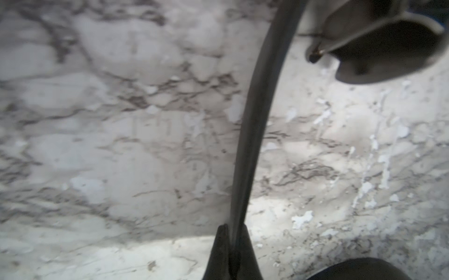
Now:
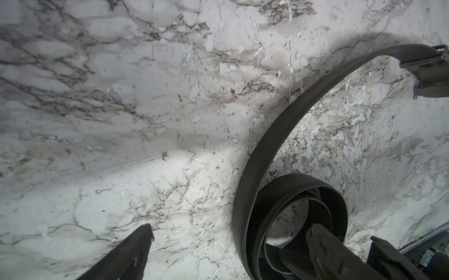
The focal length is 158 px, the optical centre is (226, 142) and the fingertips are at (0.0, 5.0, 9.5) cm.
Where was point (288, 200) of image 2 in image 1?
out of view
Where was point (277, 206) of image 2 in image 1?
out of view
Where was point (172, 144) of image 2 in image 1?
[164, 252]
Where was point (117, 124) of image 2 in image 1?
[81, 230]
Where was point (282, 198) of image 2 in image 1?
out of view
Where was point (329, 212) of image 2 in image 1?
out of view
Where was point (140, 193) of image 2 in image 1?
out of view
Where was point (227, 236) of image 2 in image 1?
out of view
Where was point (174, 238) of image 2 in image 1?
out of view
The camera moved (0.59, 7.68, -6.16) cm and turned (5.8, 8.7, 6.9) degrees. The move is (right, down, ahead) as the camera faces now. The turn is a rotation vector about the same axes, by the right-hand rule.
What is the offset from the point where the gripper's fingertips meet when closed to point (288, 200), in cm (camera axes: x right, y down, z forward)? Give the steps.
Match in image 1: out of view, so can't triangulate
Depth ≈ 15.2 cm
Right of the camera ≈ 6.0 cm
Down from the camera ≈ 5.2 cm
Offset = (right, down, depth) - fingertips = (6.0, 5.2, 15.2) - (0.0, 5.0, 9.5) = (6.0, 0.2, 5.7) cm
Between the fingers? no
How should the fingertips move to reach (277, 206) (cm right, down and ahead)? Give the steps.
Match in image 1: out of view, so can't triangulate
Depth ≈ 14.9 cm
Right of the camera ≈ 4.8 cm
Down from the camera ≈ 5.7 cm
Offset = (right, down, depth) - fingertips = (4.8, 5.7, 14.9) - (0.0, 5.0, 9.5) = (4.8, 0.7, 5.4) cm
Between the fingers? no
